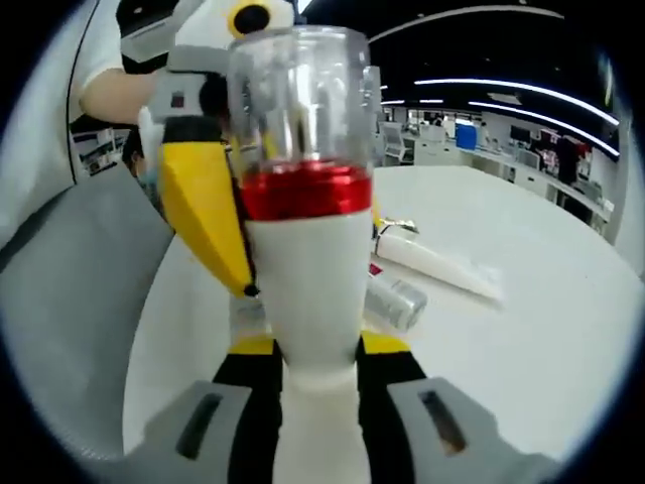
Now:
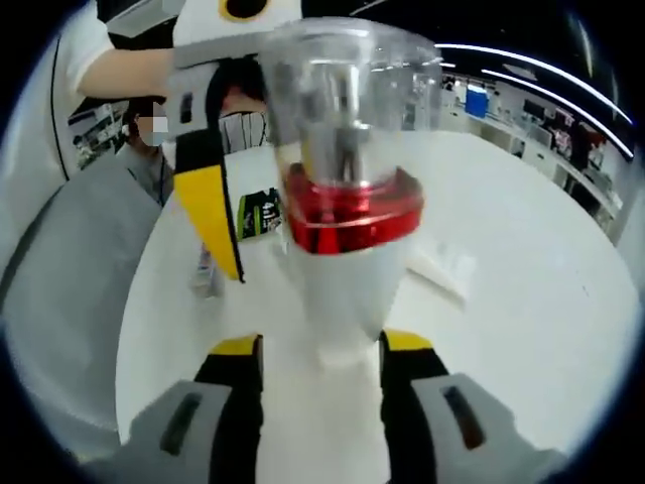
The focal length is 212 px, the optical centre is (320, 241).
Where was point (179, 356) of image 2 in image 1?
hidden
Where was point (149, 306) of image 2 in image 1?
[167, 330]
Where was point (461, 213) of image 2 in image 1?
[477, 234]
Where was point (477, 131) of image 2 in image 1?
[469, 163]
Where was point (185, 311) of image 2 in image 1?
[218, 337]
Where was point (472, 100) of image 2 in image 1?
[462, 134]
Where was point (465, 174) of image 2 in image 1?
[471, 202]
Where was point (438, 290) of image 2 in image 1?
[477, 298]
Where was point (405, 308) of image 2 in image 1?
[454, 316]
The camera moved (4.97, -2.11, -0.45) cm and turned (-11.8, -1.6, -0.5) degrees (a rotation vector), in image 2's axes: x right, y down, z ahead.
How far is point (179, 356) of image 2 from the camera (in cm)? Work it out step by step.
Same point in image 1: hidden, so can't triangulate
Depth ≈ 13.2 cm
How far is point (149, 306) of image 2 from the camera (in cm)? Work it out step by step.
Same point in image 1: (167, 330)
Lens distortion: too large to triangulate
Depth ≈ 16.8 cm
